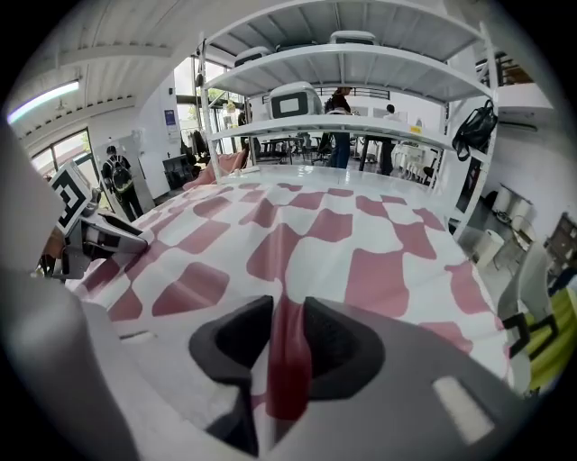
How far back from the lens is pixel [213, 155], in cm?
Roughly 97.4 centimeters.

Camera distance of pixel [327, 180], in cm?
Depth: 86.5 centimeters.

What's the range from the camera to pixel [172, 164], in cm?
Roughly 278.1 centimeters.

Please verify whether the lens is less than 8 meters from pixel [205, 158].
Yes

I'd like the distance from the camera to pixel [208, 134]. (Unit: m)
Somewhere near 0.867 meters.

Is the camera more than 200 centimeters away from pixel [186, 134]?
Yes

